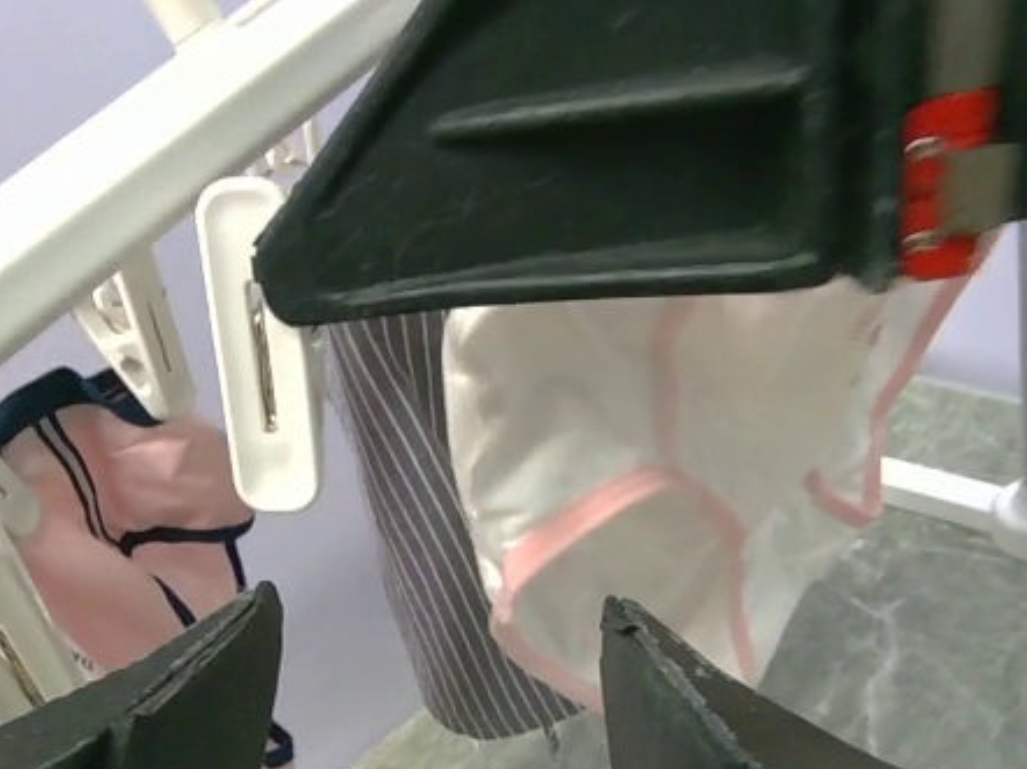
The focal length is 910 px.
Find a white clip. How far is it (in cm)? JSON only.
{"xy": [270, 363], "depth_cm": 15.9}
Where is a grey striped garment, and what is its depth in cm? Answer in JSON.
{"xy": [382, 361], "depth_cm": 31.3}
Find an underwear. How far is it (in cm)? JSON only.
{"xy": [575, 426], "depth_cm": 23.5}
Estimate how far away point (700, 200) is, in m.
0.120
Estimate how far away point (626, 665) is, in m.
0.127
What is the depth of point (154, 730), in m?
0.094
